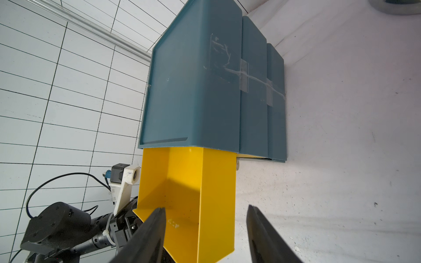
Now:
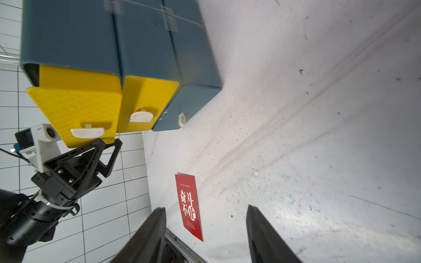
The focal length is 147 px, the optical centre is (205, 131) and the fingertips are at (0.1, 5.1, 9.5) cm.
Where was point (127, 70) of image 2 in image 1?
[243, 150]
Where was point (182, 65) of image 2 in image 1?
[270, 141]
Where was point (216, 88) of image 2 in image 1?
[282, 161]
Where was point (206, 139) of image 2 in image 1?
[249, 187]
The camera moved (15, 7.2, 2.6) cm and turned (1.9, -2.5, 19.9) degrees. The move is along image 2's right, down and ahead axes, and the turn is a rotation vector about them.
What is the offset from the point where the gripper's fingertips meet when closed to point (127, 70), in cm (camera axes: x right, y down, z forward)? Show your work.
In image 1: (243, 150)
Lens distortion: small
With the camera's turn undone = (243, 150) rotated by (-1.9, 2.5, -19.9) degrees = (255, 140)
Disparity in x = 255 - 127 = 128 px
Pixels from centre = 255 - 205 = 50 px
Depth = (focal length × move right - pixels from centre × move ahead) / disparity = (147 × 15 - 50 × 2.6) / 128 = (2205 - 130) / 128 = 2075 / 128 = 16.2 cm
Right of the camera ≈ -8.6 cm
Down from the camera ≈ -6.3 cm
From the fingertips = (right, down, depth) - fingertips = (-8.6, -6.3, 16.2) - (0.1, 5.1, 9.5) = (-8.7, -11.4, 6.7) cm
Between the fingers? no
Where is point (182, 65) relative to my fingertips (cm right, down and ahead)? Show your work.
In image 1: (270, 141)
Lens distortion: small
With the camera's turn undone = (270, 141) rotated by (-1.9, 2.5, -19.9) degrees = (278, 122)
Disparity in x = 278 - 182 = 96 px
Pixels from centre = 278 - 205 = 73 px
Depth = (focal length × move right - pixels from centre × move ahead) / disparity = (147 × 15 - 73 × 2.6) / 96 = (2205 - 189.8) / 96 = 2015.2 / 96 = 21.0 cm
Right of the camera ≈ -3.2 cm
Down from the camera ≈ -8.7 cm
From the fingertips = (right, down, depth) - fingertips = (-3.2, -8.7, 21.0) - (0.1, 5.1, 9.5) = (-3.3, -13.8, 11.5) cm
Between the fingers? no
